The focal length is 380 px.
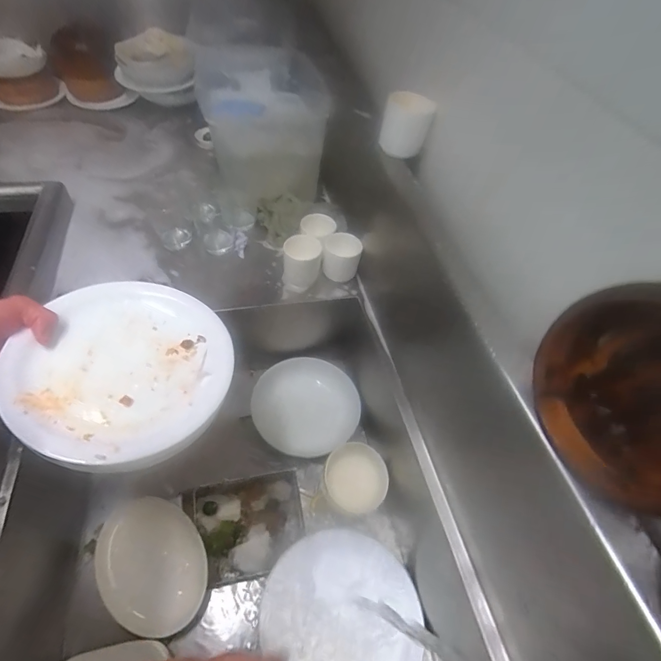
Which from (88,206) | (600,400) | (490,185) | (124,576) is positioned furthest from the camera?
(88,206)

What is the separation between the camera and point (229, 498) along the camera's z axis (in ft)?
2.210

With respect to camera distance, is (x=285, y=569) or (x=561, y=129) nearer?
(x=561, y=129)

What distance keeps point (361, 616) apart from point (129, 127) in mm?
1219

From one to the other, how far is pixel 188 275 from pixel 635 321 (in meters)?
0.635

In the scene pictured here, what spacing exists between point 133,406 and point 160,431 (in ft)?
0.143

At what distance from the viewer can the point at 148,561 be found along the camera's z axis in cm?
55.7

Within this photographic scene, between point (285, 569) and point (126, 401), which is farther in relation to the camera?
point (285, 569)

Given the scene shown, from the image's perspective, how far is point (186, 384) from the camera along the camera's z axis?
420mm

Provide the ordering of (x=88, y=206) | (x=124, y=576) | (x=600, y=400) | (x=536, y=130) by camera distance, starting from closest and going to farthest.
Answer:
(x=600, y=400), (x=536, y=130), (x=124, y=576), (x=88, y=206)

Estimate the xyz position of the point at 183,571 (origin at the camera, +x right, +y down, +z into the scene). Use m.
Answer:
(-0.225, 0.368, 0.555)

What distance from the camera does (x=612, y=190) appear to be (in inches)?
16.43

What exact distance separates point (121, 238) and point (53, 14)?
92.8cm

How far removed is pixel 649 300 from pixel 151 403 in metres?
0.429

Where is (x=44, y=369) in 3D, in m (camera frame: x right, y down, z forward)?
(-0.305, 0.041, 0.386)

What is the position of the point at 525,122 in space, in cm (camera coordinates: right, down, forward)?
(17.0, -18.3, 34.6)

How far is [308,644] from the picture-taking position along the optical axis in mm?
520

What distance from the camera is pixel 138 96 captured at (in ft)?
3.597

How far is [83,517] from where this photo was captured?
22.37 inches

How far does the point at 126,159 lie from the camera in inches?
36.90

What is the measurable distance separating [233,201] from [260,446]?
20.02 inches

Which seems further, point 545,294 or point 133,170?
point 133,170

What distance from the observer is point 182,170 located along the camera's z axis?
883 mm
